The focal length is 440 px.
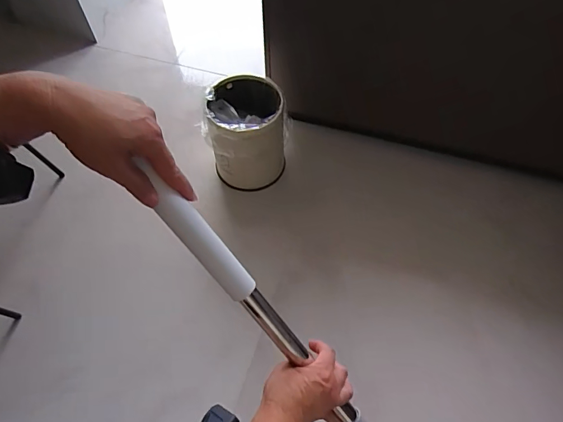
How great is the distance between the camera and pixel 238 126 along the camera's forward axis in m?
1.262

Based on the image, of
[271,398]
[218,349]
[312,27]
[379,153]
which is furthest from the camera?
[379,153]

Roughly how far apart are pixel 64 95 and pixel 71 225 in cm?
132.6

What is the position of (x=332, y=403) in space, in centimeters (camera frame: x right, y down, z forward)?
(6.0, 22.7, 51.2)

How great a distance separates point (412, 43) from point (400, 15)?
0.110 meters

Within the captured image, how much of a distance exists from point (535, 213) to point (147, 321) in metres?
1.319

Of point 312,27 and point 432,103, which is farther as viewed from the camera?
point 432,103

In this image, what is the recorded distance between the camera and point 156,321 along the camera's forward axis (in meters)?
1.455

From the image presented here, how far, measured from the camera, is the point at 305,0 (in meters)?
1.196

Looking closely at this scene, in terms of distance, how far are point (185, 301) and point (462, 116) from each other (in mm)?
1104

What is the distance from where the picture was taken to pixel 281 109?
4.128ft

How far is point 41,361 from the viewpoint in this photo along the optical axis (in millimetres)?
1330

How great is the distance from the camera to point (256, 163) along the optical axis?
4.507 ft

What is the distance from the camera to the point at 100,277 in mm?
1476

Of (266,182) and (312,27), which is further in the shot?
(266,182)

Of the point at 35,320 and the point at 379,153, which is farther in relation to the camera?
the point at 379,153

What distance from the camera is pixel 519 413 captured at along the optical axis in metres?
1.356

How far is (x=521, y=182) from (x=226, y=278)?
1.306 metres

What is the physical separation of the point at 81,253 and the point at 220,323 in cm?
53.3

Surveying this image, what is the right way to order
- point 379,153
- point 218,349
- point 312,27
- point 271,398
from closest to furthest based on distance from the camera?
point 271,398 → point 312,27 → point 218,349 → point 379,153

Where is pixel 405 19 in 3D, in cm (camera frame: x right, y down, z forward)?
(33.7, -52.0, 118.2)

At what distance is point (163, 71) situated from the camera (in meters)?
1.718

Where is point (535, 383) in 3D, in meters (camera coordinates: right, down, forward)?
(0.795, 0.538, 1.360)
